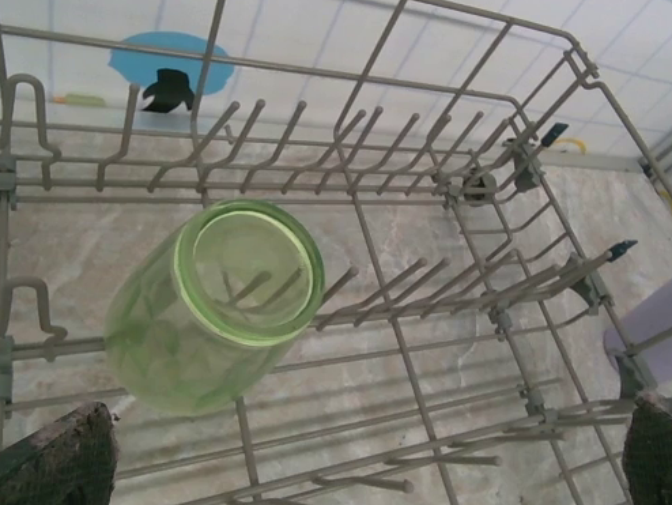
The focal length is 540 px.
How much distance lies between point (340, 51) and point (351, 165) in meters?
0.096

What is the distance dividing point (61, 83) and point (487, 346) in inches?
14.96

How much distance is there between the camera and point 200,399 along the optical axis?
243 mm

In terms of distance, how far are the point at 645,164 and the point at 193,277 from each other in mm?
698

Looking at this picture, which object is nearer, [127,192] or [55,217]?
[55,217]

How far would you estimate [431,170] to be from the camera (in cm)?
43.9

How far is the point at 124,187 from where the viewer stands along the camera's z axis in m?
0.373

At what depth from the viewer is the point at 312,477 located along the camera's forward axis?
0.998ft

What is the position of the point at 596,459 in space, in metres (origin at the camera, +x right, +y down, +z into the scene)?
(0.196, 0.155, 0.389)

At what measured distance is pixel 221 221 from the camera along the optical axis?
0.719 feet

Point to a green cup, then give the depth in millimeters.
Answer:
(210, 305), 202 millimeters

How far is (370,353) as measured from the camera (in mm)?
371

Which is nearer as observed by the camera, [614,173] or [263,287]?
[263,287]

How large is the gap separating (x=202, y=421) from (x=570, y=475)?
0.785 ft

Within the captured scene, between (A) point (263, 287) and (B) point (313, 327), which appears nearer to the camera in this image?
(A) point (263, 287)

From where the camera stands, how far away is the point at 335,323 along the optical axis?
0.367 metres

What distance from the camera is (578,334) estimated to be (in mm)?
458

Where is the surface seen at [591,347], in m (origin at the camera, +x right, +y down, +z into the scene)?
(0.224, 0.083, 0.455)
